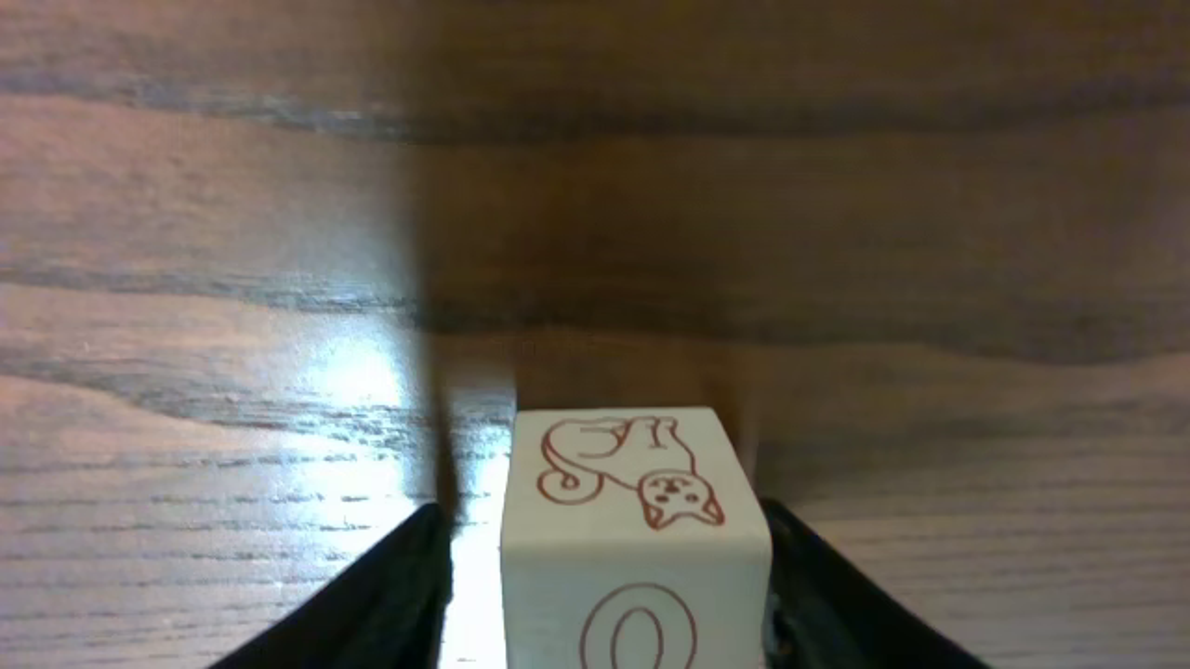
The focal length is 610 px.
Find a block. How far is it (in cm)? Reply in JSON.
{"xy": [634, 532], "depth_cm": 7.1}
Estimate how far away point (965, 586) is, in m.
0.11
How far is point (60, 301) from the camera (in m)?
0.08
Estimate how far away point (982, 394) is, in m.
0.09
